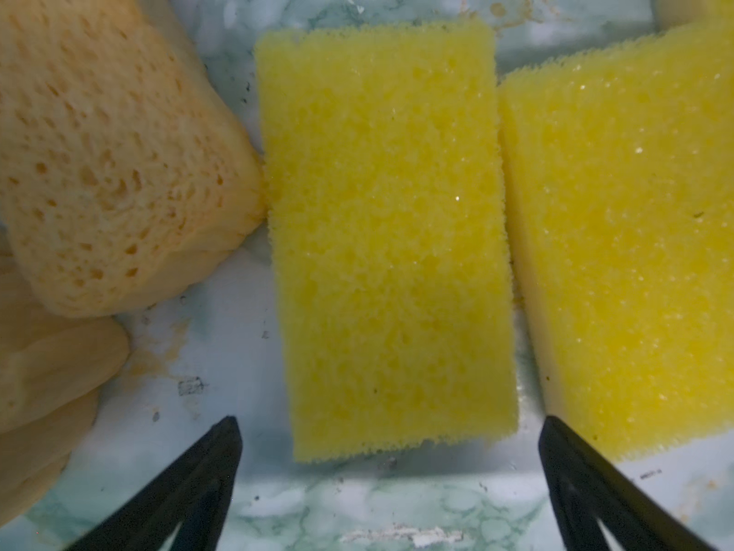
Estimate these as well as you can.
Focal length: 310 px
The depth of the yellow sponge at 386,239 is 0.089 m.
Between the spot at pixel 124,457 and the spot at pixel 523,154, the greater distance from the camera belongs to the spot at pixel 124,457.
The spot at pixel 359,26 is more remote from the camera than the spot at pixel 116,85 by 0.026 m.
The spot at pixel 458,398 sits 0.093 m from the camera.
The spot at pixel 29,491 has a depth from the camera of 0.109 m.
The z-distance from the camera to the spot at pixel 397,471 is 0.118 m.
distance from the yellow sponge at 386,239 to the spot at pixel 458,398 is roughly 0.049 m
